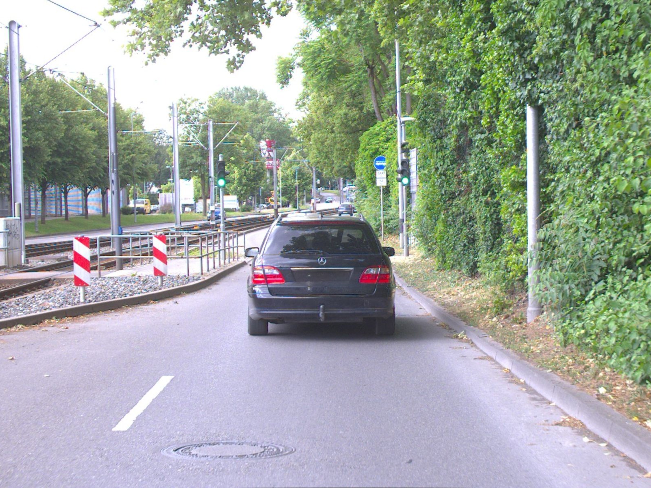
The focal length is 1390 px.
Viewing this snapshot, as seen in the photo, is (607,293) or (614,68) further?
(614,68)

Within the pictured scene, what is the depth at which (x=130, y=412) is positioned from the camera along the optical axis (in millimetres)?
10681

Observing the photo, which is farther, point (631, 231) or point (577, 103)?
point (577, 103)

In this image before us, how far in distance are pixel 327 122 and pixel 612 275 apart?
219 ft

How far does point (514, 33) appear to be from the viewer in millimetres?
15112

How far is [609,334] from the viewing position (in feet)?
37.7

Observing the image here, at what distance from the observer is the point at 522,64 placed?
52.8ft

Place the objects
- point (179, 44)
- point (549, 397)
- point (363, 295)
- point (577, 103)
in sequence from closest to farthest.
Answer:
point (549, 397)
point (577, 103)
point (363, 295)
point (179, 44)

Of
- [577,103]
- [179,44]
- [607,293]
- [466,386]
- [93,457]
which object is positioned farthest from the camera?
[179,44]

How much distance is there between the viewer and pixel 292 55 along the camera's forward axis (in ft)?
231

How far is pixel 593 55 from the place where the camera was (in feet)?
40.0

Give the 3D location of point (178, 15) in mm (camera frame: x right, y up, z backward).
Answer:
(-2786, 4311, -26496)

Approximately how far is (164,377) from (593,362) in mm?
3845

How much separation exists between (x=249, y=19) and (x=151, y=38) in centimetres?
218

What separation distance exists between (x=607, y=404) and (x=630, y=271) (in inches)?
106

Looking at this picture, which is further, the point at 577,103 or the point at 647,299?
the point at 577,103

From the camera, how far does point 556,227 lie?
13.6m

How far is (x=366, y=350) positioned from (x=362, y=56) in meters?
59.6

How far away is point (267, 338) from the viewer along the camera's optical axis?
54.2 ft

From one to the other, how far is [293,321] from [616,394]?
6221mm

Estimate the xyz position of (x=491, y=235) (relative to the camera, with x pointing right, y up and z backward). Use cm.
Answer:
(299, 16, -2511)

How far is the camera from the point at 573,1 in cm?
1226

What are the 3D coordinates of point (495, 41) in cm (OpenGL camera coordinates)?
(203, 240, -1658)
